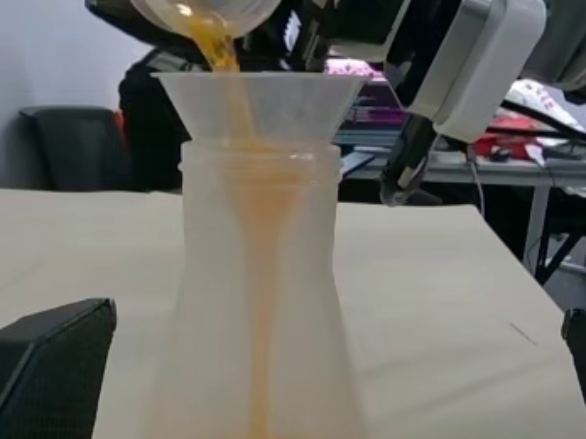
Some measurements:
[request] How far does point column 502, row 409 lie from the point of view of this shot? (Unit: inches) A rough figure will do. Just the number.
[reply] 12
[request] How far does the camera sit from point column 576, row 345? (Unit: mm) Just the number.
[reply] 100
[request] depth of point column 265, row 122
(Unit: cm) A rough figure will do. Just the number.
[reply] 16
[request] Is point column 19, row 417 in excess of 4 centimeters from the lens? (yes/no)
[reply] yes
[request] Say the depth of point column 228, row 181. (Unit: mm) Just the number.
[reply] 163
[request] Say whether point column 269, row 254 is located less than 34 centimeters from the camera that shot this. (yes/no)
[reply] yes
